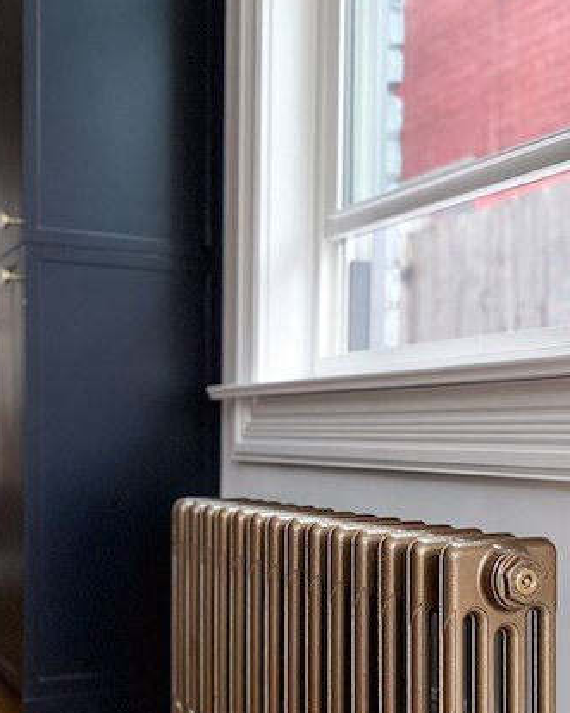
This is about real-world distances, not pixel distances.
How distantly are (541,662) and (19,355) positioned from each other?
141cm

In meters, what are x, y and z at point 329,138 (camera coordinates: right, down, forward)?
(0.10, -0.46, 2.28)

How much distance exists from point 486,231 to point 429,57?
1.06 metres

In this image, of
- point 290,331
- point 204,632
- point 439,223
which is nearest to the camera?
point 204,632

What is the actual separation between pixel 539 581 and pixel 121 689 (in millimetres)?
1299

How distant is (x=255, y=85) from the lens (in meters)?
2.28

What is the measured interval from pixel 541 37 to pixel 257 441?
3511 millimetres

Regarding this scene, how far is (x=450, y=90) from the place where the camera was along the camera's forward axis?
5.40m

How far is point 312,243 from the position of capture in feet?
7.53

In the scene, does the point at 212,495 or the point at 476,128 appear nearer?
the point at 212,495

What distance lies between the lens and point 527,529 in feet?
4.80

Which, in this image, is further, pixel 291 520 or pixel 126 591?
pixel 126 591

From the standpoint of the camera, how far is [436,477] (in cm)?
168

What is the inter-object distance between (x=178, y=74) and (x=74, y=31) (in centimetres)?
24

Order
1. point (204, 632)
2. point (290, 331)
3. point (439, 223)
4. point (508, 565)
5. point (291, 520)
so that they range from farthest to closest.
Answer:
point (439, 223) > point (290, 331) > point (204, 632) > point (291, 520) > point (508, 565)

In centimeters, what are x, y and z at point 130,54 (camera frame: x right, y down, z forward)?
(-34, -66, 238)

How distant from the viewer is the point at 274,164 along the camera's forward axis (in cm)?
226

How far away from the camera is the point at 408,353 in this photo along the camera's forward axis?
196 cm

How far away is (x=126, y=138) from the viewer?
2361 millimetres

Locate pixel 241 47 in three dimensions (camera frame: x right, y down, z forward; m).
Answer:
(-0.09, -0.67, 2.33)

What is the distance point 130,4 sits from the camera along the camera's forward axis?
7.81 ft

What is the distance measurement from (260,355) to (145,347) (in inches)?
11.8

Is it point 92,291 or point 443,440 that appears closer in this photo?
point 443,440
